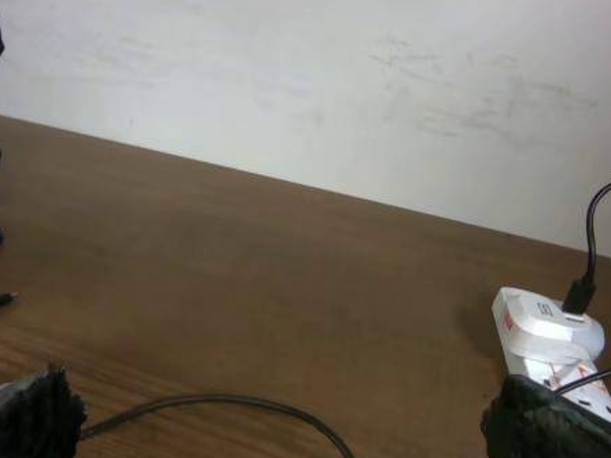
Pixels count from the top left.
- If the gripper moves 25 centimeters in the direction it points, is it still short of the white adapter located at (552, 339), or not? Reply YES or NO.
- NO
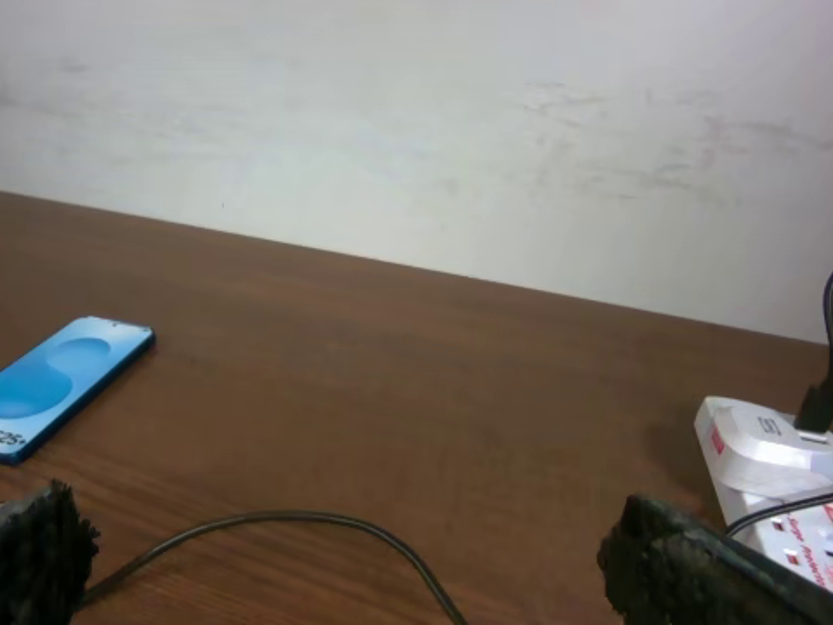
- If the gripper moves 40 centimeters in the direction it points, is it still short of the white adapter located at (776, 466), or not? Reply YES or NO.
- NO
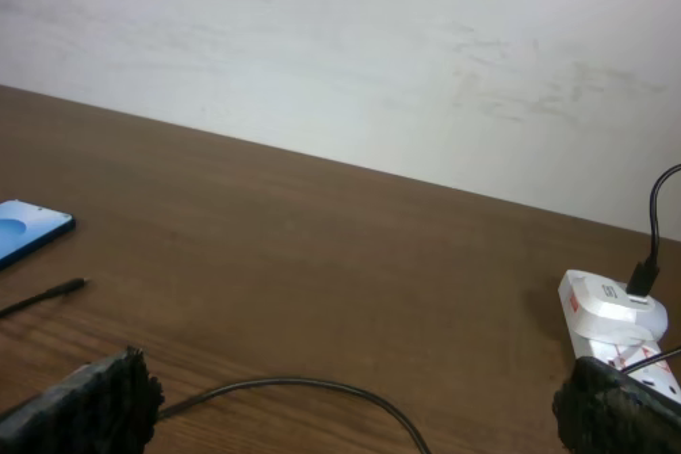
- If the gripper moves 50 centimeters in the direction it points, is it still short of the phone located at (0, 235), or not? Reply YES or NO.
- NO
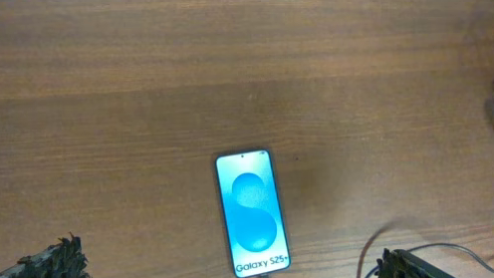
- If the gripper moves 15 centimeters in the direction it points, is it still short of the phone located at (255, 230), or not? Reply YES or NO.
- YES
